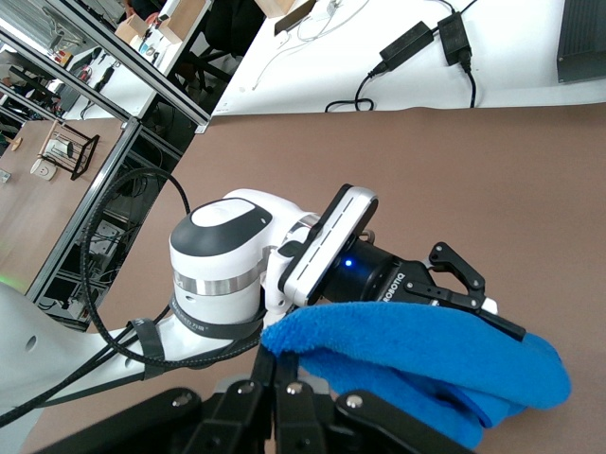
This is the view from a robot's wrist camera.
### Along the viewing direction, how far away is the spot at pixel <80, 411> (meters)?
0.920 meters

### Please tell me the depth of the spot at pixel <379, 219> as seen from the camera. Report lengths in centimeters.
65.0 centimeters

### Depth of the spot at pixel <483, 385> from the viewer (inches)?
8.2 inches

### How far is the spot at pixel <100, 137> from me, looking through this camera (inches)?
71.8 inches

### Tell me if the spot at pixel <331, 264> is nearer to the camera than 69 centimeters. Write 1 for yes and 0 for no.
1

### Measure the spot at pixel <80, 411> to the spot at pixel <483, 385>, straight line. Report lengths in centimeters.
104.8 centimeters

